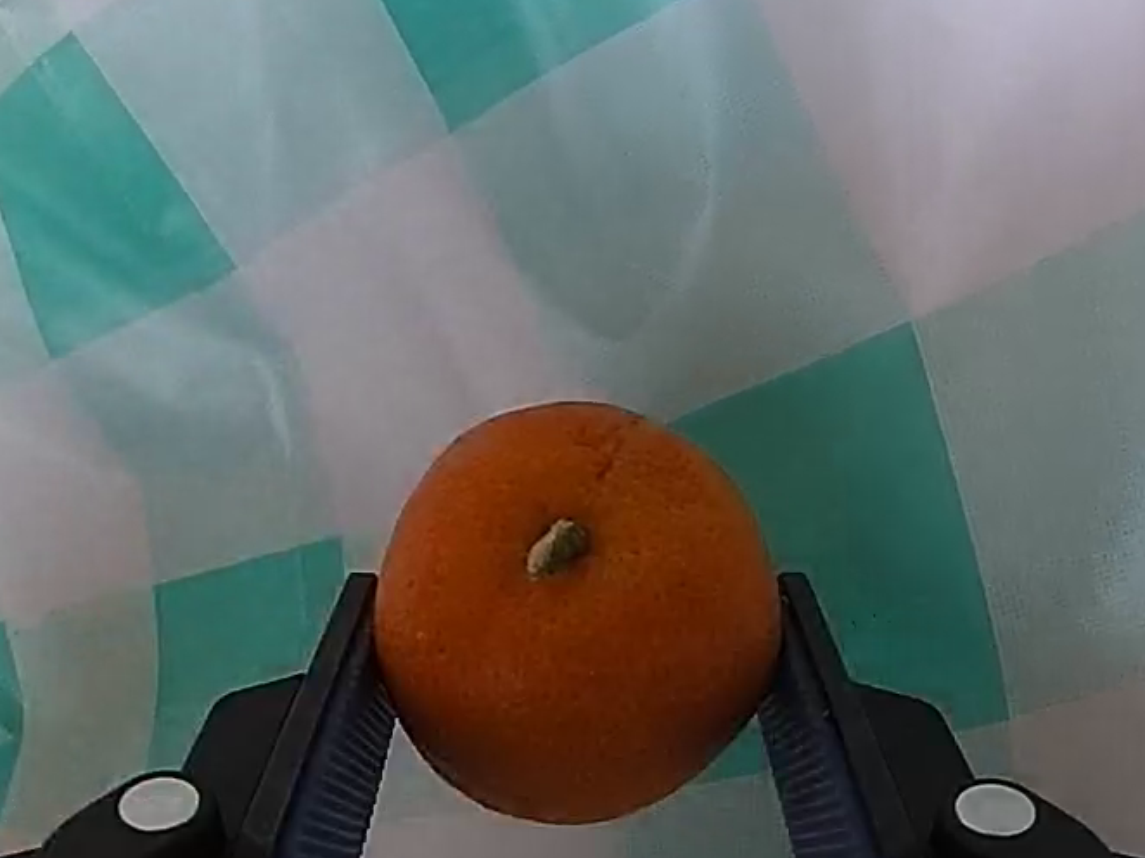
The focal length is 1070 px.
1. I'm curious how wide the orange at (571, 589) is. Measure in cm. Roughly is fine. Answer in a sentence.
Side to side, the width of the orange at (571, 589) is about 4 cm.
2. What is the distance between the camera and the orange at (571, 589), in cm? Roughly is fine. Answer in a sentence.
The distance between the lens and the orange at (571, 589) is 10 cm.
